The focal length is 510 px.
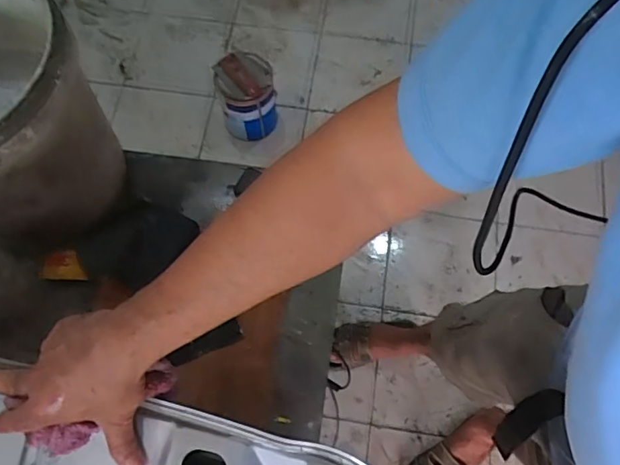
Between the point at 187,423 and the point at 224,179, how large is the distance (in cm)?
47.7

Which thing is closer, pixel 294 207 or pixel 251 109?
pixel 294 207

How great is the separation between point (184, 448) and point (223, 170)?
50.3cm

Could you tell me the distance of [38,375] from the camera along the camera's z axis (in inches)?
16.02

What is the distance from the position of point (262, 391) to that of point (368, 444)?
63.3 centimetres

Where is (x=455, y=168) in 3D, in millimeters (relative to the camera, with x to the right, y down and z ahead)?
(78, -34, 275)

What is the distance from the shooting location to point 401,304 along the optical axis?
1.40m

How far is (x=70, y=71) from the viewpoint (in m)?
0.59

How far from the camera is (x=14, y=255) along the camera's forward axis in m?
0.79

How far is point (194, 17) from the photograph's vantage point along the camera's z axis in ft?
5.43

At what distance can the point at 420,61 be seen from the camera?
28.2 centimetres

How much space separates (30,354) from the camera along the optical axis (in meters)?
0.75

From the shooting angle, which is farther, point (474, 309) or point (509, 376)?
point (474, 309)

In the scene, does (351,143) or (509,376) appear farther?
(509,376)

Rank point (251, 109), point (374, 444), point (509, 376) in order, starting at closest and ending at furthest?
point (509, 376) → point (374, 444) → point (251, 109)

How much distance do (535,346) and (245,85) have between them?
1059 mm

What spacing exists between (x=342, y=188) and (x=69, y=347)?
0.25 metres

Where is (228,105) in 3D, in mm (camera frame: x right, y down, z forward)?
(-223, -346, 1407)

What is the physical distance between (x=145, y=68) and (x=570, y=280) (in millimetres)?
1381

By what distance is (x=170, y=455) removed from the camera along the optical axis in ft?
1.46

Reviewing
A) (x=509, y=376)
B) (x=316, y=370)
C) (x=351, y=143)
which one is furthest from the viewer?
(x=316, y=370)

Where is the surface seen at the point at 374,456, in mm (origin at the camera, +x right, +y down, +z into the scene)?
(158, 547, 1248)

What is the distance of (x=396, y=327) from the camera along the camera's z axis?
4.309 feet
